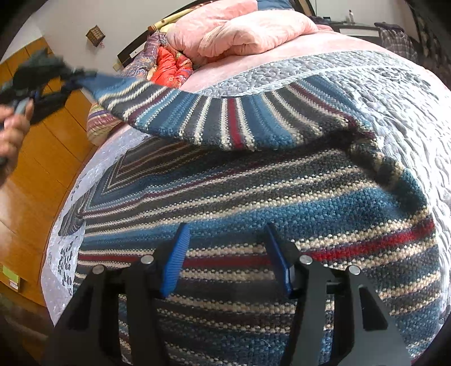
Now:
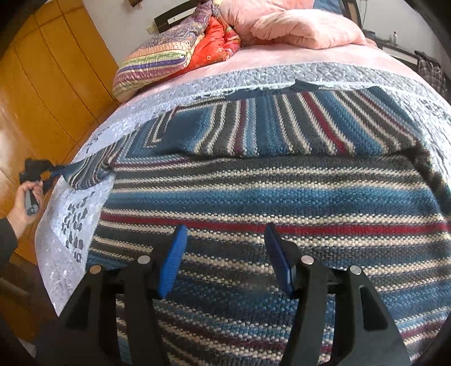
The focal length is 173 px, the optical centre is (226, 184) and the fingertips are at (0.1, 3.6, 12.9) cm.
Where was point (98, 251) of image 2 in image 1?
[78, 284]
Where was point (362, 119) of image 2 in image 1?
[281, 113]
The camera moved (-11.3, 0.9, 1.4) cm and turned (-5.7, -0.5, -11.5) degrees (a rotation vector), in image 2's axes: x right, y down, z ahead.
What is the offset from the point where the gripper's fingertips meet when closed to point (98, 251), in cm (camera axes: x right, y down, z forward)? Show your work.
Same point in image 1: (78, 284)
Lens distortion: too large to triangulate
Estimated depth ≈ 19.7 cm
Right of the camera ≈ -19.7 cm
Down from the camera ≈ 10.3 cm
Offset = (right, down, depth) − fingertips = (-19.7, 10.3, 19.7) − (0.1, 3.6, 12.9) = (-19.8, 6.7, 6.8) cm
Between the fingers? no
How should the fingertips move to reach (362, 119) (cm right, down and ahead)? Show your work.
Same point in image 1: (281, 113)
Lens distortion: too large to triangulate
Estimated depth ≈ 17.1 cm
Right of the camera ≈ 18.7 cm
Down from the camera ≈ -9.0 cm
Offset = (right, down, depth) − fingertips = (18.7, -9.0, 17.1) − (0.1, 3.6, 12.9) = (18.6, -12.6, 4.2) cm
Between the fingers? no
